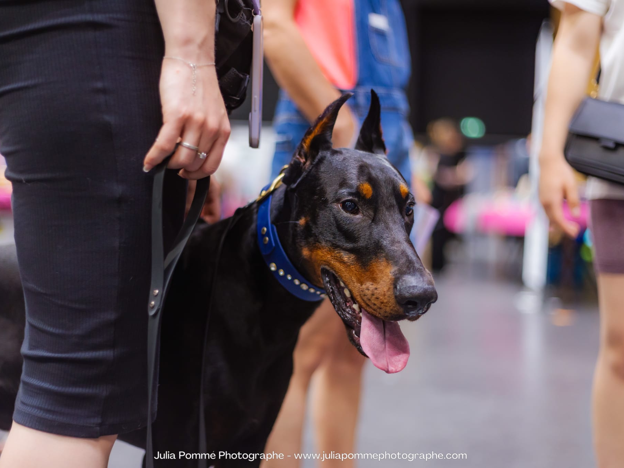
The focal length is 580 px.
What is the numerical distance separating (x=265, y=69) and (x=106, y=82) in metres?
8.56

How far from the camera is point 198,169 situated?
0.84 m

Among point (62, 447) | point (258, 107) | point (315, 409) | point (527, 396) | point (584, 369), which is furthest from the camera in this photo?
point (584, 369)

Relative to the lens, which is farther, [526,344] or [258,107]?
[526,344]

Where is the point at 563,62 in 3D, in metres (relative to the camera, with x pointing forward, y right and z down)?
(1.50, 0.65, -0.44)

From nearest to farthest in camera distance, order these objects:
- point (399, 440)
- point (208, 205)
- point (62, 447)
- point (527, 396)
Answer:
point (62, 447)
point (208, 205)
point (399, 440)
point (527, 396)

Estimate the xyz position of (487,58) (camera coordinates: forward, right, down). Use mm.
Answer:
(11790, 3564, -3561)

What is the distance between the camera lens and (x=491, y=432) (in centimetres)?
244

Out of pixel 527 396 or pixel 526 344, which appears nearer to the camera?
pixel 527 396

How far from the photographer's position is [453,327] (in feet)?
15.6

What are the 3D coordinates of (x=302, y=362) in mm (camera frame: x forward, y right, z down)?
(1631, -27, 361)

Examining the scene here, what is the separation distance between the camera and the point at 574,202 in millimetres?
1462

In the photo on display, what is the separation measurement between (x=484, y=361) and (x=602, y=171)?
8.35ft

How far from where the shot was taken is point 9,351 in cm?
117

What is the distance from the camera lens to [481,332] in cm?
459

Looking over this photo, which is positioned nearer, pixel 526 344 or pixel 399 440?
pixel 399 440

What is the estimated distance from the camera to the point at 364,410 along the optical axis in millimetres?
2700

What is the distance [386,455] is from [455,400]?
0.87 m

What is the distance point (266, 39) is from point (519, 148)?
10.3m

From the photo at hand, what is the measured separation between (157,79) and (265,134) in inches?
306

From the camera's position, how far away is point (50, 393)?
77cm

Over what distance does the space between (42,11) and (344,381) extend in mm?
1265

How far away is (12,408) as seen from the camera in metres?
1.22
